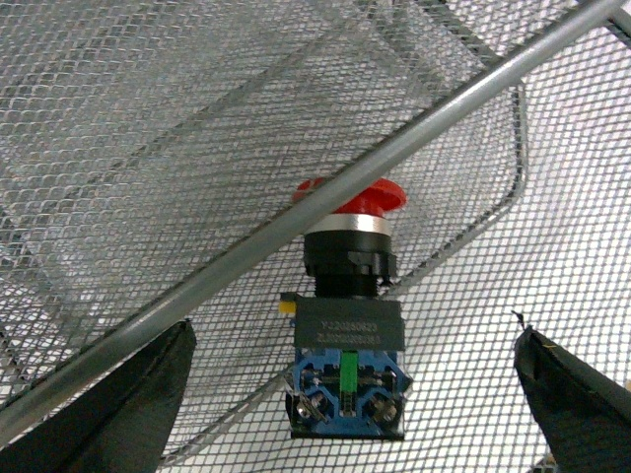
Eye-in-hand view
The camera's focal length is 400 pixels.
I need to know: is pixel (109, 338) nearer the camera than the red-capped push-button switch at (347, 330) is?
yes
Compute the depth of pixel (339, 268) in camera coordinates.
0.119 meters
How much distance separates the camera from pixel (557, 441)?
0.086 meters
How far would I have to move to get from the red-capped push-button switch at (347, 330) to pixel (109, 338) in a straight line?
0.061 meters
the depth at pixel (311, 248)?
0.125 meters
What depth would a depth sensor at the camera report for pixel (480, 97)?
0.095 meters
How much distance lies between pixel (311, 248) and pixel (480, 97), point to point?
0.063 meters
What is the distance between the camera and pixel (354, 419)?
0.110 meters
